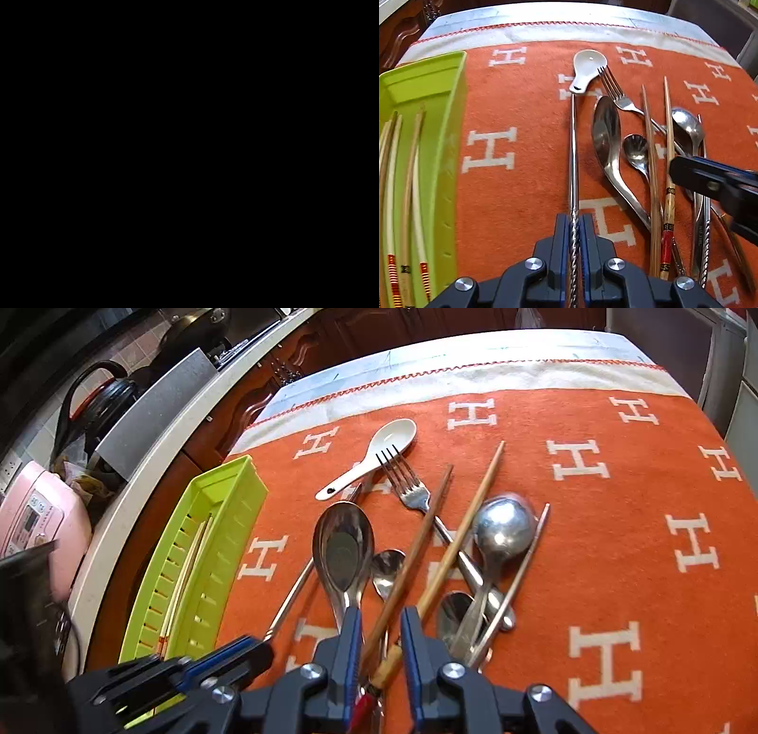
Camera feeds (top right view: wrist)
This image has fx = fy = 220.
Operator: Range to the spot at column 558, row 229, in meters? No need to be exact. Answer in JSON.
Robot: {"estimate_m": 0.10}
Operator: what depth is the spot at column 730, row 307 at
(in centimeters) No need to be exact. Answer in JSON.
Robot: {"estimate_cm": 11}
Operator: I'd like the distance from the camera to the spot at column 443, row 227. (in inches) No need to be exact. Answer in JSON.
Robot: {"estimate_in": 5}
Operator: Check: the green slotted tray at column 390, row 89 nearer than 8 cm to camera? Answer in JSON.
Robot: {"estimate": false}
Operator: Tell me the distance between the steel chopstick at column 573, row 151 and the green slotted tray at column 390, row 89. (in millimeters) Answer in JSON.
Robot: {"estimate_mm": 229}
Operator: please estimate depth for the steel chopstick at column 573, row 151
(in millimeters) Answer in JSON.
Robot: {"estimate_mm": 179}
